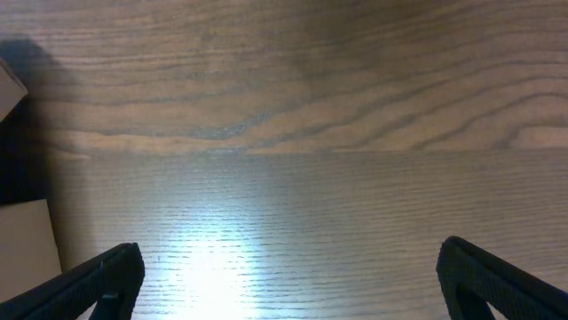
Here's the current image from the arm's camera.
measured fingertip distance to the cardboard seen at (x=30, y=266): 25.4 cm
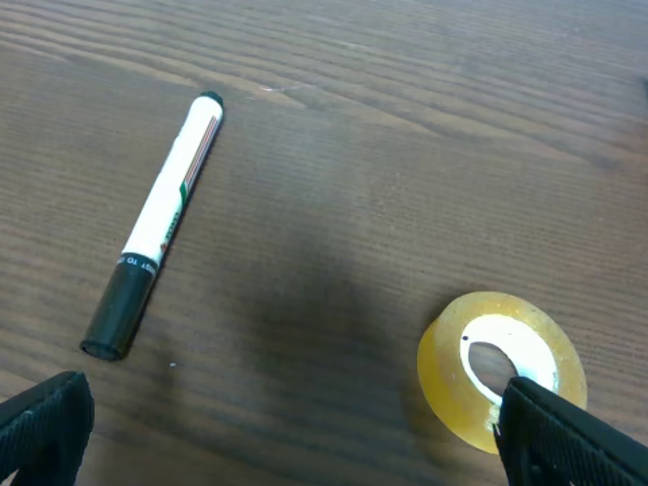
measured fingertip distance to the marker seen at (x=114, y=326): 8.9 cm
